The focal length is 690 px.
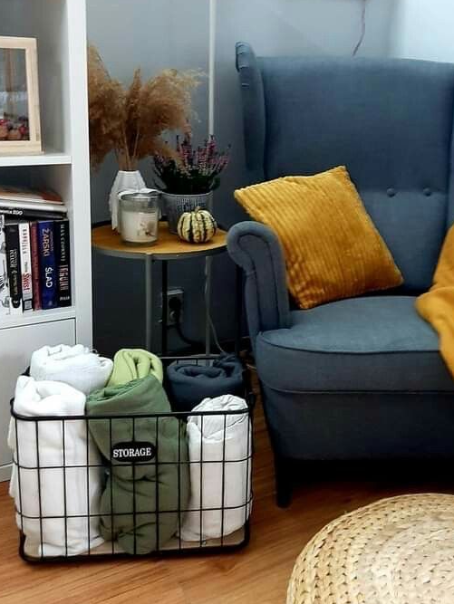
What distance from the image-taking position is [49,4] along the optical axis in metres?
1.52

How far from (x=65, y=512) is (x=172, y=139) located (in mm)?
1124

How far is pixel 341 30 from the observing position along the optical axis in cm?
227

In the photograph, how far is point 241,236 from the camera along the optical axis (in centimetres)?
147

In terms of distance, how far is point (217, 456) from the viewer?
1413mm

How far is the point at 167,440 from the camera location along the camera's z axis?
1.39 meters

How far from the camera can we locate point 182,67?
202 centimetres

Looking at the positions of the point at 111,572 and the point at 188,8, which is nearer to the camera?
the point at 111,572

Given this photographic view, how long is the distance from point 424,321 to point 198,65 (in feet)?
3.42

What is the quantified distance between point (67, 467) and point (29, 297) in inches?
16.7

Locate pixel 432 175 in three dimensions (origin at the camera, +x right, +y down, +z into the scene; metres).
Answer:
(0.61, -0.37, 1.99)

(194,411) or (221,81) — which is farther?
(221,81)

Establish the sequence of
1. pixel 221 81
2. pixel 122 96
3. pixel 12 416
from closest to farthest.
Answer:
pixel 12 416 < pixel 122 96 < pixel 221 81

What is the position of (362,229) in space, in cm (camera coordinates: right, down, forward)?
(36, -19, 179)

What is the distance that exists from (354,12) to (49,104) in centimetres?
120

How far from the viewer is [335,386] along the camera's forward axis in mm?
1453

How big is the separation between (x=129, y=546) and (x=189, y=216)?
2.52 feet

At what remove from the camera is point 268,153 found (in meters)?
1.97

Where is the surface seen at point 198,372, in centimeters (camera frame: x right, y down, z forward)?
(-6, 16, 157)

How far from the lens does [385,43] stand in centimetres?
237

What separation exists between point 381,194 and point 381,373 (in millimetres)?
734

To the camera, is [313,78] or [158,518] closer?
[158,518]

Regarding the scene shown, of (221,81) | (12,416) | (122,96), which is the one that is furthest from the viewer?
(221,81)
